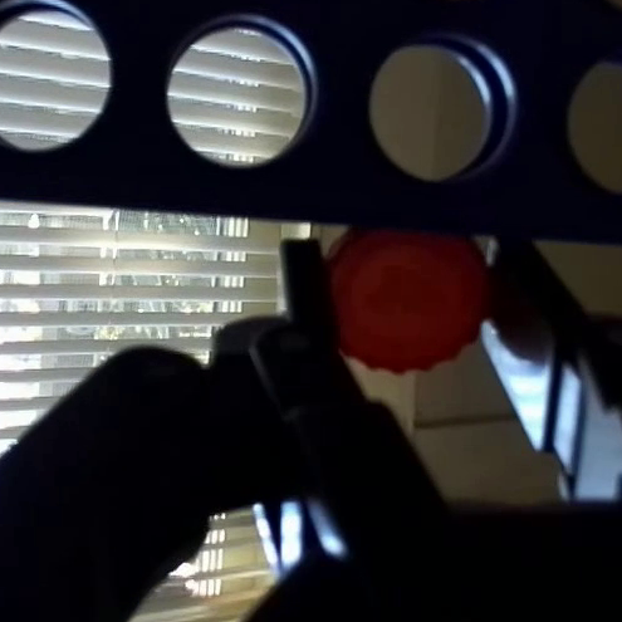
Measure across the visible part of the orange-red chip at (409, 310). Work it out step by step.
Physical span ≈ 2.3 cm
Edge pixels: (409, 233), (409, 371)
Span in pixels = 371 − 233 = 138 px
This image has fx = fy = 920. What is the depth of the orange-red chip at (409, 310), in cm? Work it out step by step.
Depth = focal length × physical span / span in pixels = 920 × 2.3 / 138 = 15.3 cm
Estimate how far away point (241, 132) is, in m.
0.763
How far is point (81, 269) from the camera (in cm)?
70.8
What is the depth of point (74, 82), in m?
0.695
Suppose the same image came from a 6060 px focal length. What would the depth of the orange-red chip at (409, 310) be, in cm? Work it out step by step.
Depth = focal length × physical span / span in pixels = 6060 × 2.3 / 138 = 101.0 cm
